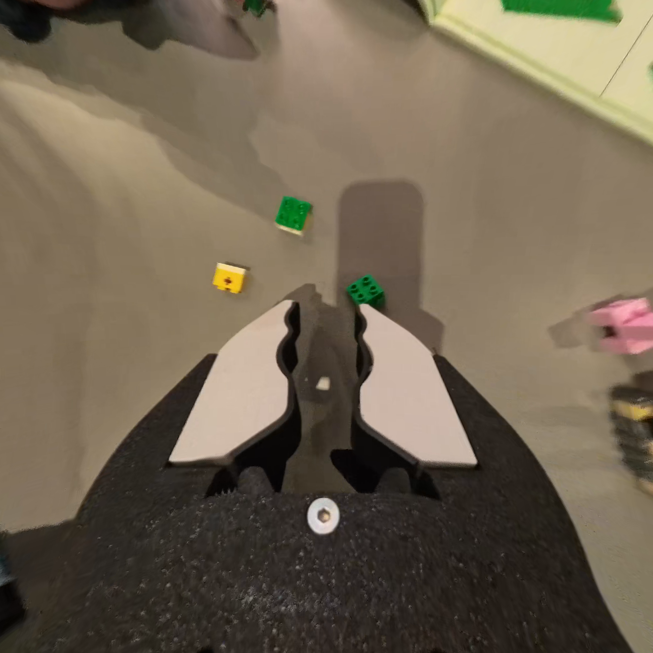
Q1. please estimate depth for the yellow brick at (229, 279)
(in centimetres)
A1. I'd estimate 16 centimetres.

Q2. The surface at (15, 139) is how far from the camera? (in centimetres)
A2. The depth is 17 centimetres.

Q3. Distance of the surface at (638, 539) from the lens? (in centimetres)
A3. About 15 centimetres.

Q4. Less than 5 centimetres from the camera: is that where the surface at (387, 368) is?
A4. No.

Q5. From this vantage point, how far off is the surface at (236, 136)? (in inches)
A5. 7 inches or so.

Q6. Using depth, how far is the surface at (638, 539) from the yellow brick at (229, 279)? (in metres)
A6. The distance is about 0.27 metres.

